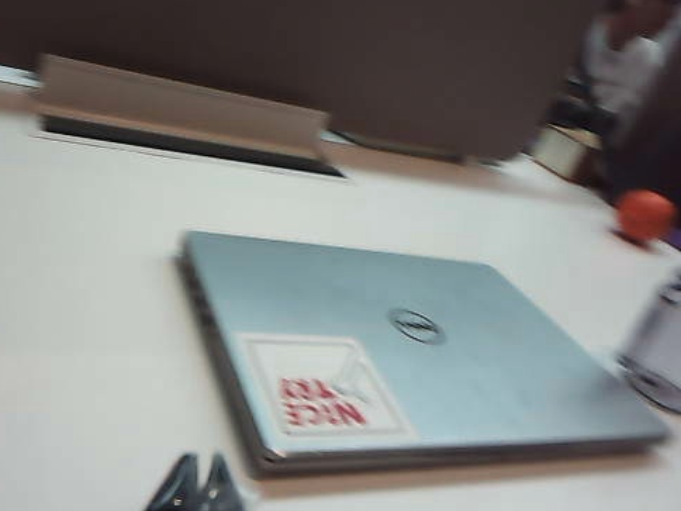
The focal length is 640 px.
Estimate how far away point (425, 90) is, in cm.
94.0
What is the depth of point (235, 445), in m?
0.347
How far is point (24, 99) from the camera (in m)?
0.716
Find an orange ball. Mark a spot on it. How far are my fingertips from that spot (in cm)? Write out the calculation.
Where the fingertips would meet: pixel (202, 478), depth ~ 9.5 cm
Orange ball: pixel (645, 214), depth ~ 92.7 cm
Ahead = object depth - fingertip depth = 92.7 - 9.5 = 83.2 cm
Right of the fingertips ~ 55.7 cm
Down from the fingertips ~ -5.0 cm
Total distance = sqrt(ahead**2 + right**2 + down**2) = sqrt(83.2**2 + 55.7**2 + (-5.0)**2) = 100.2 cm
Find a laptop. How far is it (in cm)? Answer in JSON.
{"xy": [358, 358], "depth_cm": 42.0}
